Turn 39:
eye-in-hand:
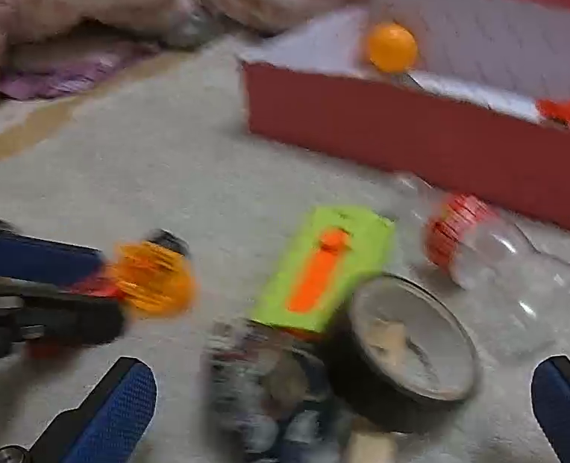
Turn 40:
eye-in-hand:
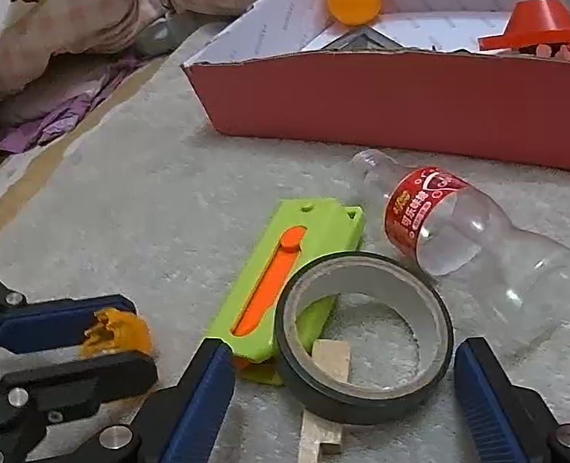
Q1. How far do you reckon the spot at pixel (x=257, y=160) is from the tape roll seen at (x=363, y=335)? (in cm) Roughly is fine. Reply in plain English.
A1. Somewhere around 12 cm.

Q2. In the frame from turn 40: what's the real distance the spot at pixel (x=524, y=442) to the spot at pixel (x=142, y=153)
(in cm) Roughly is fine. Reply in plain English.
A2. Roughly 28 cm in a straight line.

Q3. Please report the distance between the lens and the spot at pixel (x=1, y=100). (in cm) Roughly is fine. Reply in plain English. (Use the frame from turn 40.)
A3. Depth: 51 cm.

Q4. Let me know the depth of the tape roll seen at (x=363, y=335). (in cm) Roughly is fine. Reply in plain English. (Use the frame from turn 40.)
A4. Approximately 14 cm.

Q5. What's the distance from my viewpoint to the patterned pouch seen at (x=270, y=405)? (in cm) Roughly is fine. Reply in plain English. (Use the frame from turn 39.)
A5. Approximately 11 cm.

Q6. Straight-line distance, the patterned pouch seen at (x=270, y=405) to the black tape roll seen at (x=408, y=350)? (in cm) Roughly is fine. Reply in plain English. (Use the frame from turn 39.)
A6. Somewhere around 6 cm.

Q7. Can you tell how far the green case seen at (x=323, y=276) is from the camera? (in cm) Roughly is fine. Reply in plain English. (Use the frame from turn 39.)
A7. Estimated at 16 cm.

